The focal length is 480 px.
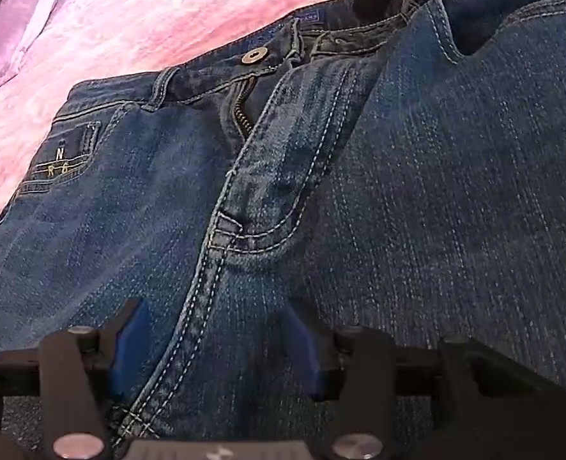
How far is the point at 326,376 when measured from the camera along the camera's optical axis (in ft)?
0.310

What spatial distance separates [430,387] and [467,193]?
0.253 ft

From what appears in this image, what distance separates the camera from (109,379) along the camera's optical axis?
0.299 ft

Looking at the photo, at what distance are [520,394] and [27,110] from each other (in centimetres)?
54.9

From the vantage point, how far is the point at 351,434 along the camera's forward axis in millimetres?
66

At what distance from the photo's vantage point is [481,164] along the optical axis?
15.1 cm

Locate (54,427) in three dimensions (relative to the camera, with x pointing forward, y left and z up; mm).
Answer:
(62, 34, -31)

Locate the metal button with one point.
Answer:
(258, 56)

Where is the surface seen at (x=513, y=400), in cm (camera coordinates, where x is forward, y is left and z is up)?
(6.9, -3.9, -2.9)

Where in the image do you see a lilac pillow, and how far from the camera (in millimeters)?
[4, 4], 643 millimeters

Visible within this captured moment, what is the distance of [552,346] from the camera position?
0.114 meters

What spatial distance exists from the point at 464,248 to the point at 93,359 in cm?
11.1

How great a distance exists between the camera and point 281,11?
0.349 metres

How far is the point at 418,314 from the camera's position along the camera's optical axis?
140 mm

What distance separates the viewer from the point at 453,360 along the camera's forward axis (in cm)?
8.9
